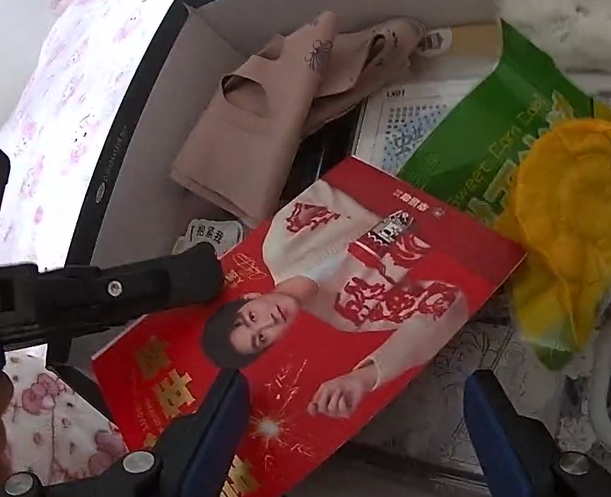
Query: Farther one, the surface at (202, 179) or the surface at (112, 1)?
a. the surface at (202, 179)
b. the surface at (112, 1)
Result: b
Query: Give me the depth of the surface at (380, 148).
a. 20 cm
b. 10 cm
Result: a
Query: Is the surface at (384, 416) more than 10 cm from where the picture was taken?
a. Yes
b. No
Result: a
Query: i need the depth for the surface at (75, 110)
a. 116 cm
b. 39 cm
c. 81 cm
d. 56 cm
Result: d
Query: Relative to the surface at (551, 231), how far back does the surface at (194, 143) sit?
a. 19 cm
b. 9 cm
c. 13 cm
Result: c
Query: Please estimate how far the surface at (384, 416) lies from the surface at (75, 110).
a. 110 cm
b. 62 cm
Result: b
